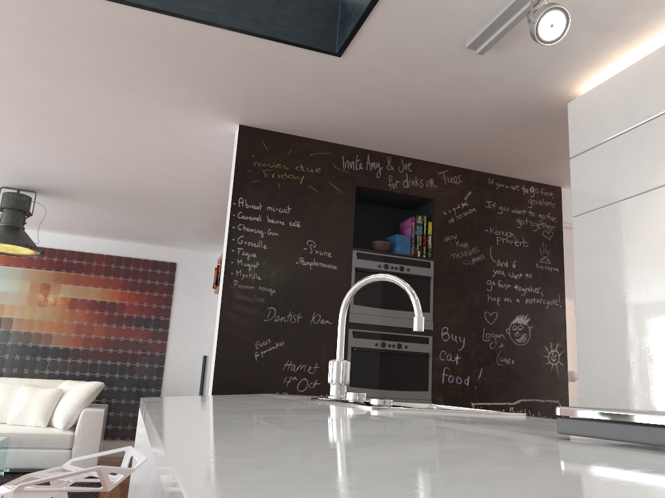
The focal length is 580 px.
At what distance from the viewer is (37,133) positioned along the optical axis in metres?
3.94

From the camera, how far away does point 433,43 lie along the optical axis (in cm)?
265

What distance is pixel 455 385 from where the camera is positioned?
3.74 meters

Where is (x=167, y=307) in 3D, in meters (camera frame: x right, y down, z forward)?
(-2.03, 0.72, 7.10)

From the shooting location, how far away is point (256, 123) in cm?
358

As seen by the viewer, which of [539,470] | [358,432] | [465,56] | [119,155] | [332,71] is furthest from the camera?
[119,155]

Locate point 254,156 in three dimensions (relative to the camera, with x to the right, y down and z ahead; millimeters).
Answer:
(-489, -579, 3601)

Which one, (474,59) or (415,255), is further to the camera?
(415,255)

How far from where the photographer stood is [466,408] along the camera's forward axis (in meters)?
1.76

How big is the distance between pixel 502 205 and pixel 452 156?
0.57 m

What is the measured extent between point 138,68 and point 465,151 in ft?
6.82

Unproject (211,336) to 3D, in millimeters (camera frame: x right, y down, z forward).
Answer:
(-1516, 1093, 7207)

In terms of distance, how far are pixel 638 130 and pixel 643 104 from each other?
113 millimetres

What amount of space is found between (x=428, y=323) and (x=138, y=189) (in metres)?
2.81

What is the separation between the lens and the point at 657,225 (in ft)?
7.75

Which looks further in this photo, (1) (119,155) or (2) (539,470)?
(1) (119,155)

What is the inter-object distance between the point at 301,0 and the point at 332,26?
194mm

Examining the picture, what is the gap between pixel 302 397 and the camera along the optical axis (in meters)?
2.01

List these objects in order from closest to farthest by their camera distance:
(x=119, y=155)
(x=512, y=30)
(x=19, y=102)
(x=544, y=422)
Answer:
(x=544, y=422) < (x=512, y=30) < (x=19, y=102) < (x=119, y=155)

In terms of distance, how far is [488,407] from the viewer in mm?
3792

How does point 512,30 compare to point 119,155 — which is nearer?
point 512,30

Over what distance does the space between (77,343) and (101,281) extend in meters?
0.76

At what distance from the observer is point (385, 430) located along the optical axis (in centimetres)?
88
